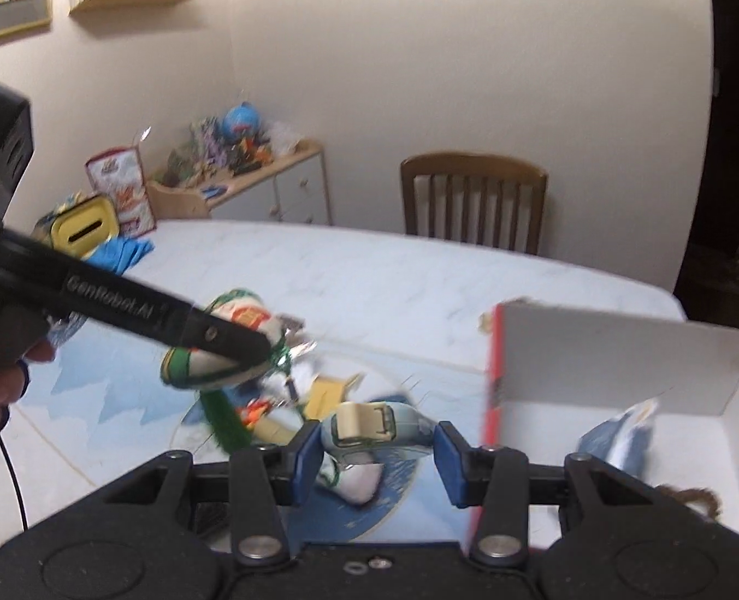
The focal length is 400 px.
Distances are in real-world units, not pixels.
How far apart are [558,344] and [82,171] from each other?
115.4cm

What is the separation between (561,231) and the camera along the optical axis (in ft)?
4.03

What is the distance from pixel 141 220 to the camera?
2.926 ft

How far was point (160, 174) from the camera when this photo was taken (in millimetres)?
1038

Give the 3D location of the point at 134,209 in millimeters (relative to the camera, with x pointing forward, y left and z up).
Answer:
(869, 577, 232)

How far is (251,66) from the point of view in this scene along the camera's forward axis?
131.1 cm

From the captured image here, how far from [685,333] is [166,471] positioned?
38.7 centimetres

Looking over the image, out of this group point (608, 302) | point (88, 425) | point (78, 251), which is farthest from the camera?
point (78, 251)

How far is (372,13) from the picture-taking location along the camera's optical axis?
107.7 cm

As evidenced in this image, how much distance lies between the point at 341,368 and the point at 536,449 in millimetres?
222

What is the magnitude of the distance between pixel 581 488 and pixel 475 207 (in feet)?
4.19

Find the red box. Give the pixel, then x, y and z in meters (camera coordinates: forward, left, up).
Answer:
(609, 361), at (0.322, -0.218, -0.052)

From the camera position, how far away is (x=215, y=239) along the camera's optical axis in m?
0.81

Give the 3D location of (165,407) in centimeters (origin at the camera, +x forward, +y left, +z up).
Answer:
(40.5, 23.0, -11.6)

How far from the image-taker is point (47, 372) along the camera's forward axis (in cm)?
47.4

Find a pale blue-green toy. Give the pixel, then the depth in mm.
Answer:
(374,427), 127 mm

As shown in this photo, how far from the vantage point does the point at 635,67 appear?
857 millimetres

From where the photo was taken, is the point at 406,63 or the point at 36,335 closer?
the point at 36,335

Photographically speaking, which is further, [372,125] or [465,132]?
[372,125]
